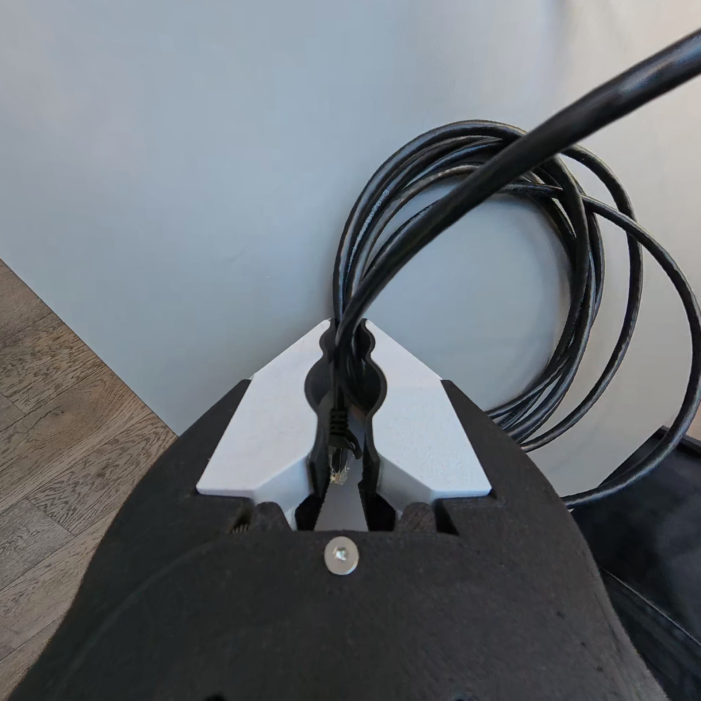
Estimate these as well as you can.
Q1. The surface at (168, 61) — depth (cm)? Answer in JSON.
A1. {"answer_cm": 11.8}

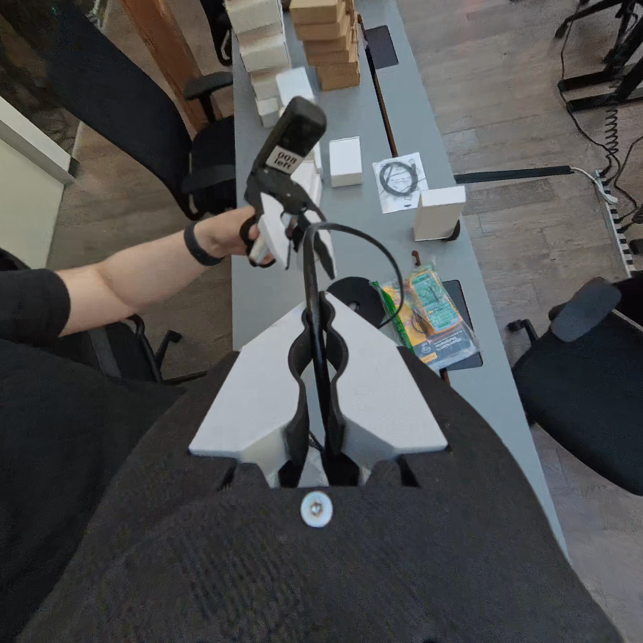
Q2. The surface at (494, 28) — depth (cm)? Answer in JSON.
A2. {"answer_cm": 205.1}

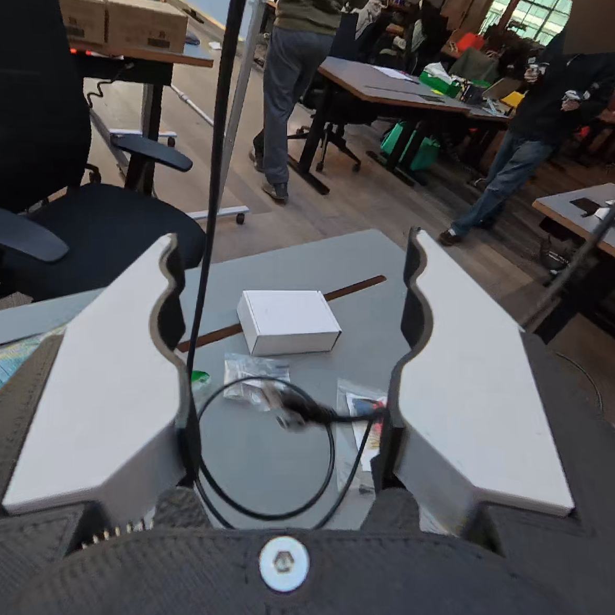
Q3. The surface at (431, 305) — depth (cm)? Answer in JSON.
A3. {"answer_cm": 9.9}

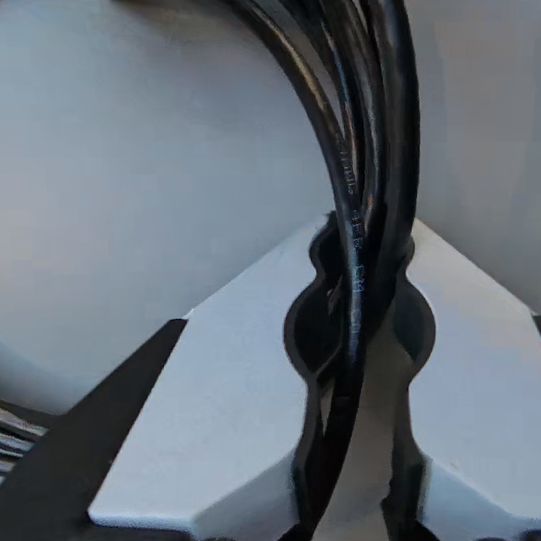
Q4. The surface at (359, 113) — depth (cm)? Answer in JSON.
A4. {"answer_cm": 13.0}

